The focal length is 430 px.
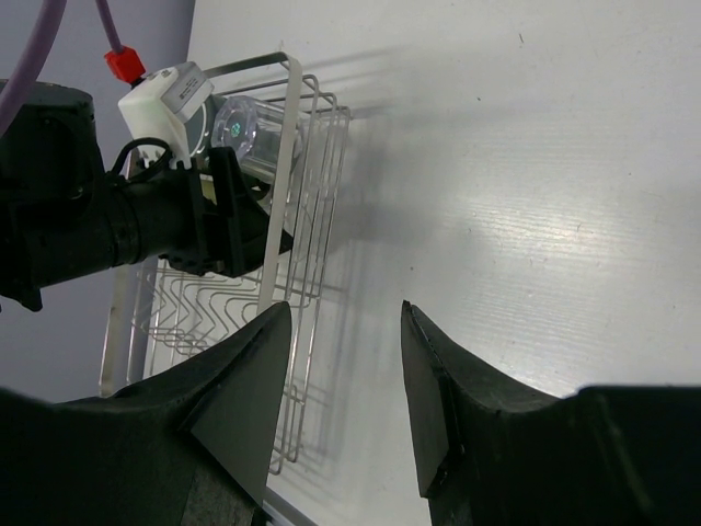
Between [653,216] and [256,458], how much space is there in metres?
0.288

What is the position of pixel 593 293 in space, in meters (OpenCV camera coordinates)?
(0.162, 0.022, 0.297)

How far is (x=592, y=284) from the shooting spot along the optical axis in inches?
11.71

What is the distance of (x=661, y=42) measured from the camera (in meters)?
0.281

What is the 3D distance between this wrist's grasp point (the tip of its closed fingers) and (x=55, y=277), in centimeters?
20.2

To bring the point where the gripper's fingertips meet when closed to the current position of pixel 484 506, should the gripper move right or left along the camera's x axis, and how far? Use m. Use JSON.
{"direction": "right", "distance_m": 0.023}

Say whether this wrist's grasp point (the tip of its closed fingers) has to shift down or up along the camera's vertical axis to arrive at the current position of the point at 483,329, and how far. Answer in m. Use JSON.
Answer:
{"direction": "down", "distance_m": 0.037}

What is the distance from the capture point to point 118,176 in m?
0.292

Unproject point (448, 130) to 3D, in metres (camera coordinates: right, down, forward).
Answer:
(0.079, -0.115, 0.380)

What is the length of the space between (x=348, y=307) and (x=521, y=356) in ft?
0.583

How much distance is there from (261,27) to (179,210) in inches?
15.17

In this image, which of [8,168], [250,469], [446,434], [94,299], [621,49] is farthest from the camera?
[94,299]

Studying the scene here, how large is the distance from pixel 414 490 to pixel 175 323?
449mm

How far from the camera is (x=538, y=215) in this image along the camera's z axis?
325 mm

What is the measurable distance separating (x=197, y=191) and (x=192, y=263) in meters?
0.063

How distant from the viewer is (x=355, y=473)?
1.370ft

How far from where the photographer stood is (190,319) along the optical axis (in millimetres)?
631

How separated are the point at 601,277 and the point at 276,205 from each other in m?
0.252

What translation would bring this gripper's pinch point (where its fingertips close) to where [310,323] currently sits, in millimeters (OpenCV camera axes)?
(-48, 51, 323)

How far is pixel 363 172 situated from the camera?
0.440m

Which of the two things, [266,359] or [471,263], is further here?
[471,263]

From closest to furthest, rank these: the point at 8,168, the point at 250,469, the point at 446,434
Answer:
the point at 446,434 → the point at 250,469 → the point at 8,168

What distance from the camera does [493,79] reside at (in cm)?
35.6

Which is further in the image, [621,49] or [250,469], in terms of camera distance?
[621,49]

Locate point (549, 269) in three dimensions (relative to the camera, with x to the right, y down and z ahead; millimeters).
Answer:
(140, 6, 316)

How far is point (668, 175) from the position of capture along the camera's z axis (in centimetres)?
27.3
